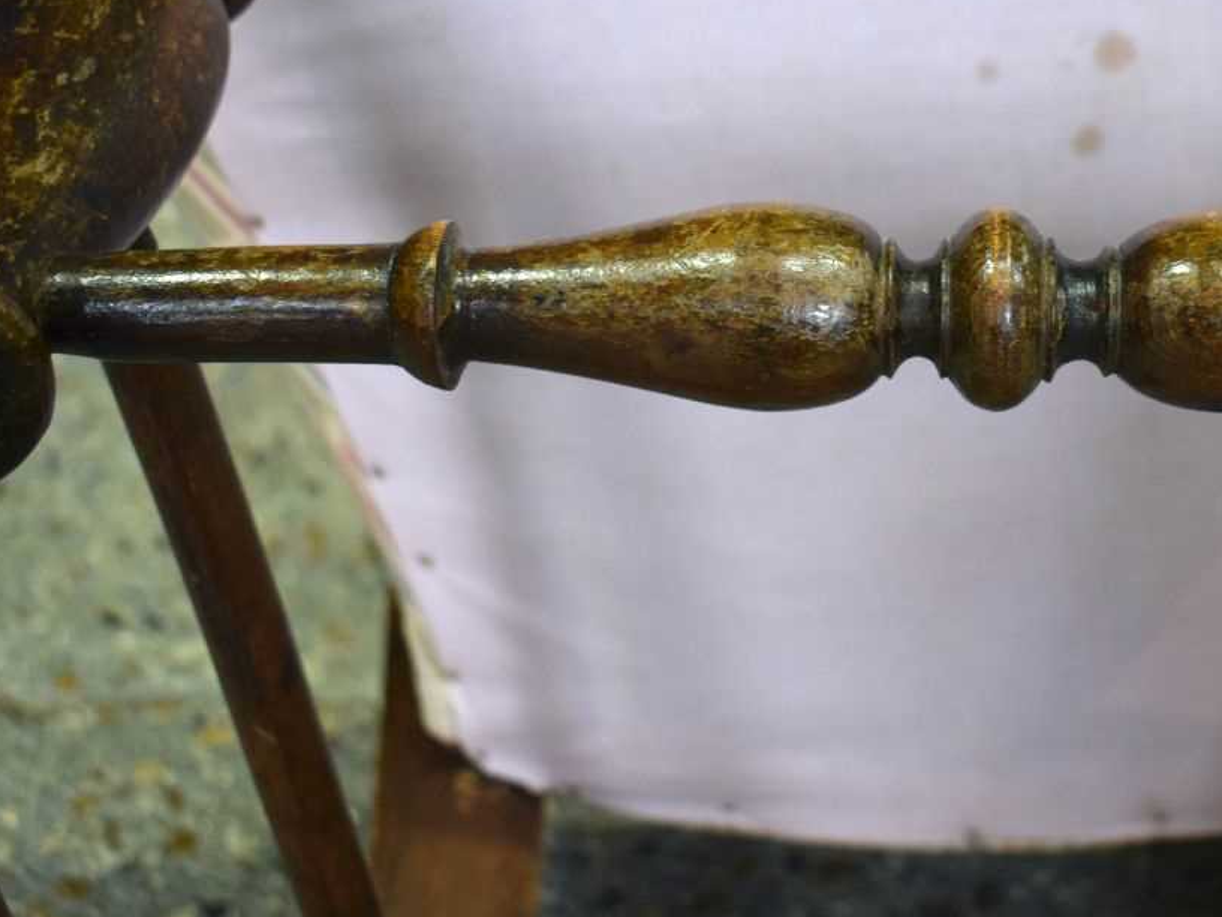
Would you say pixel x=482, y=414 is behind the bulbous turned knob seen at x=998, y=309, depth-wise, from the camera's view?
Yes
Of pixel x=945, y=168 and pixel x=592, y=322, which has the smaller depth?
Pixel x=592, y=322
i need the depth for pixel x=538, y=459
43 inches
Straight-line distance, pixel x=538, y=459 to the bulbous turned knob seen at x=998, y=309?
14 inches
